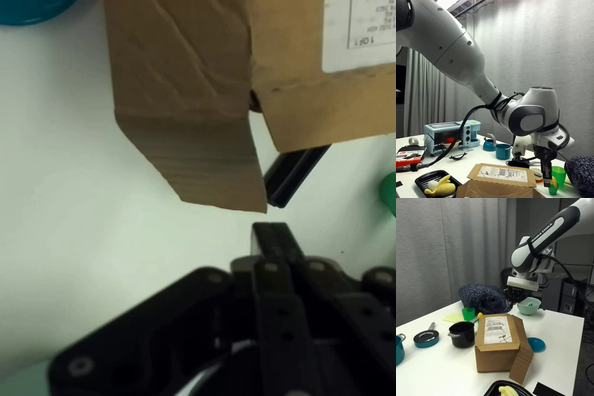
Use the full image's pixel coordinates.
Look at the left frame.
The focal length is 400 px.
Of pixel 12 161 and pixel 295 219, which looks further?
pixel 295 219

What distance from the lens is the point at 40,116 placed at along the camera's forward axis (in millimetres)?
254

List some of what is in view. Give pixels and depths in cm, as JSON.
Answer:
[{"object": "black bar", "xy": [296, 176], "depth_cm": 29.9}]

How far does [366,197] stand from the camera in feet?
1.128

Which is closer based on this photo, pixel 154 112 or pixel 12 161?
pixel 154 112

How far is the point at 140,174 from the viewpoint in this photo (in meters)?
0.287

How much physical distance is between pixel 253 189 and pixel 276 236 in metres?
0.074

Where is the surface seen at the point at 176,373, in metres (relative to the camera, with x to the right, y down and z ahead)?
(-0.006, 0.047, 0.107)

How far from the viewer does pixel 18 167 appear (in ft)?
0.867

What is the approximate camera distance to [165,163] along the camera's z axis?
0.708ft

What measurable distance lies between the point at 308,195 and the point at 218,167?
0.477 ft

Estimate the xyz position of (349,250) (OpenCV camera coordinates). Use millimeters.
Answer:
(136, 47, 364)

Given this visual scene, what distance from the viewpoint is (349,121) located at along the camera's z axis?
171mm

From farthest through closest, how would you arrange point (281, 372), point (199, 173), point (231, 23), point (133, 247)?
point (133, 247)
point (199, 173)
point (231, 23)
point (281, 372)

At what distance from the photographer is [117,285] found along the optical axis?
0.321 m

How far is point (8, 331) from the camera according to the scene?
0.313 meters

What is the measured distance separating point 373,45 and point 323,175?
17.4 cm
